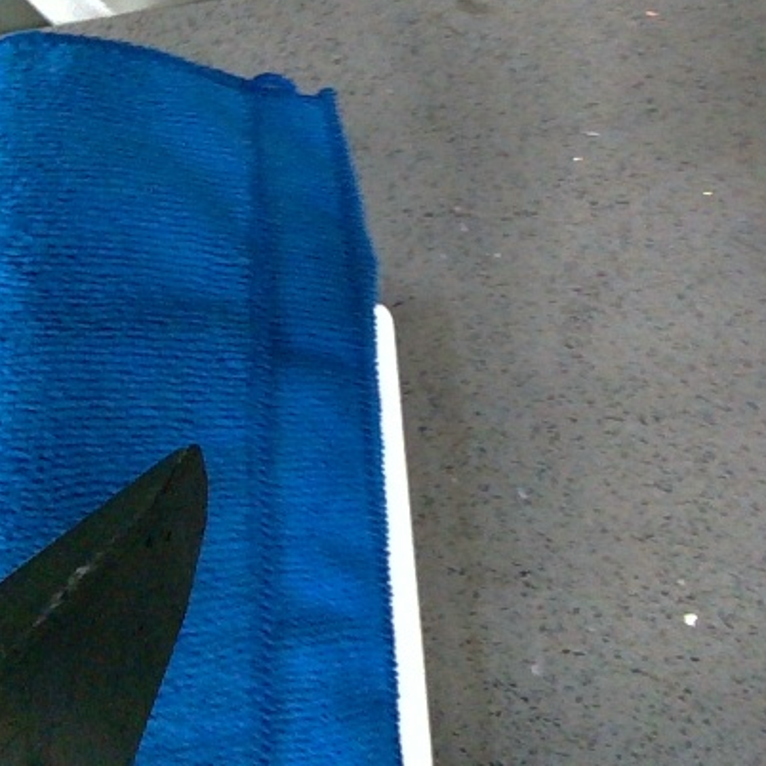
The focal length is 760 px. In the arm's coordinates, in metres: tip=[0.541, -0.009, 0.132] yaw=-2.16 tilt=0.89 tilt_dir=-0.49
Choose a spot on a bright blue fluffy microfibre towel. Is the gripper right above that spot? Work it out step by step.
Bright blue fluffy microfibre towel: at (159, 271)
Going straight down, the gripper lands at: (515, 567)
Gap right in the image ~ -0.085 m
Gap up in the image ~ 0.060 m
Image right, in the arm's axes = (cos(yaw), sin(yaw)) = (cos(-2.16), sin(-2.16)) = (-0.556, -0.831)
Image up, in the arm's axes = (-sin(yaw), cos(yaw)) = (0.831, -0.556)
Move = gap right * image right + gap up * image up = -0.085 * (-0.556, -0.831) + 0.060 * (0.831, -0.556) = (0.097, 0.037) m
Target = tip + move = (0.541, -0.009) + (0.097, 0.037) = (0.638, 0.028) m
Length of the move = sqrt(0.097**2 + 0.037**2) = 0.104 m
Lined up (within 0.02 m)? 0.104 >= 0.02, so no
